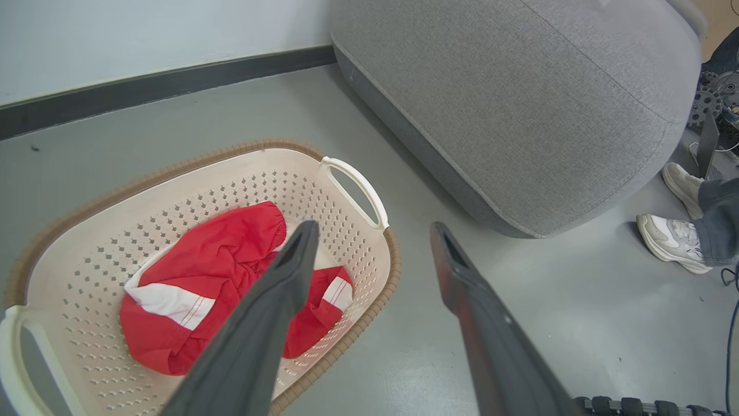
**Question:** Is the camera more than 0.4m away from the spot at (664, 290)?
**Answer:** yes

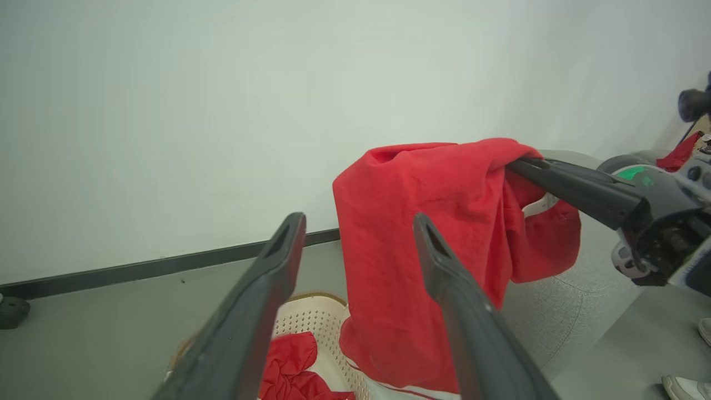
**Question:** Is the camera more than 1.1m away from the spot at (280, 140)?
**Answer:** no

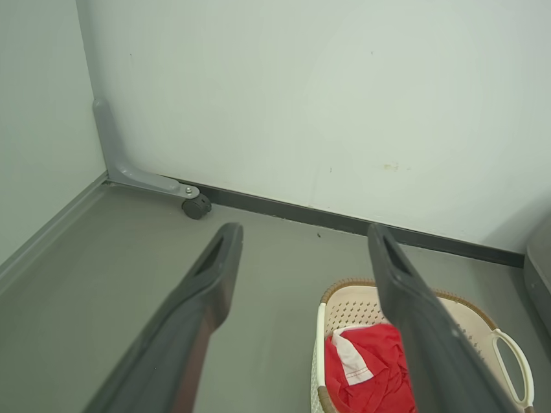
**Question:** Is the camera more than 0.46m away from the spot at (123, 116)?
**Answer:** yes

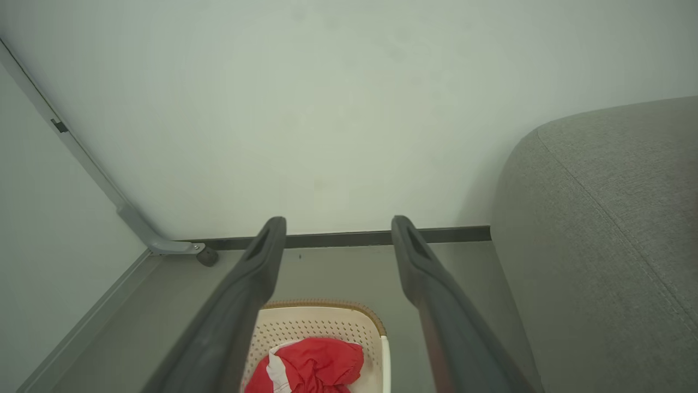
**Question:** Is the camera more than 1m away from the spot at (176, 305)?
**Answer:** no

